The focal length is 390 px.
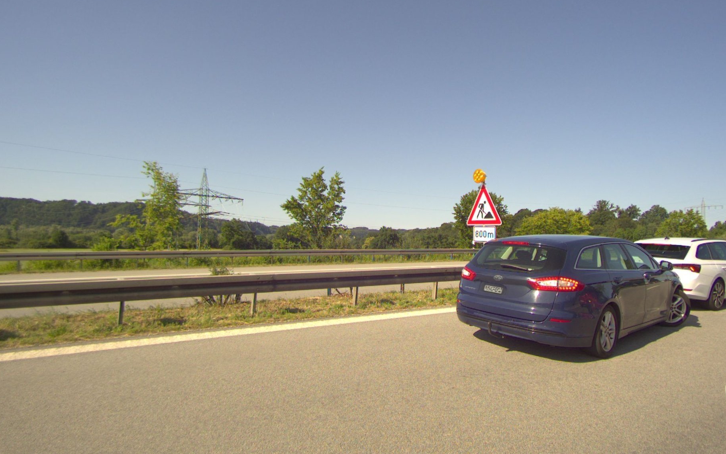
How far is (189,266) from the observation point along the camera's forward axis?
17267 millimetres

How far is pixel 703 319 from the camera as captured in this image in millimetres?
6888

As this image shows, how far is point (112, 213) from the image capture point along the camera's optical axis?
2059cm

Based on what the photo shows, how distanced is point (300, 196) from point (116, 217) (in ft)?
37.8

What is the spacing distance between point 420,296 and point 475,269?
131 inches

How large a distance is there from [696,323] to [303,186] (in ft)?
79.1

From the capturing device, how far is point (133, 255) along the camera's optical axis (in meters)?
17.1

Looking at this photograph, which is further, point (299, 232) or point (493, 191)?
point (493, 191)

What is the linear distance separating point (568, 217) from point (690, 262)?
41.4 m

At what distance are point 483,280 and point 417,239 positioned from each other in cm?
2411

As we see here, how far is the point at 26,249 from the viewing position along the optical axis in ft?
50.2

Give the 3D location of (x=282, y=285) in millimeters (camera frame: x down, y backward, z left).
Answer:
(963, -6678, 1364)

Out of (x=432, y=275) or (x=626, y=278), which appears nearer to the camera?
(x=626, y=278)

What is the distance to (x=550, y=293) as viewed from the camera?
4.45m

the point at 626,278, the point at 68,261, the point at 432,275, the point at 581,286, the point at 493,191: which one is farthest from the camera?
the point at 493,191

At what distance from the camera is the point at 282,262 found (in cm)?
1951

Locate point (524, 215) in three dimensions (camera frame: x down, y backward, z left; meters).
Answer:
(-1.38, -47.35, -19.61)

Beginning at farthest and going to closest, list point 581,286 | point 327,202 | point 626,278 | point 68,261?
1. point 327,202
2. point 68,261
3. point 626,278
4. point 581,286

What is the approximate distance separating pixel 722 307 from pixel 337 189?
22.9 metres

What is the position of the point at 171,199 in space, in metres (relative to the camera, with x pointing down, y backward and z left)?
(-1.51, -22.12, 10.77)

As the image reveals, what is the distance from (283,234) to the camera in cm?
2917

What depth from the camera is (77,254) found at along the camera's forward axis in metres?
16.0

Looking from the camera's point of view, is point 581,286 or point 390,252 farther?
point 390,252
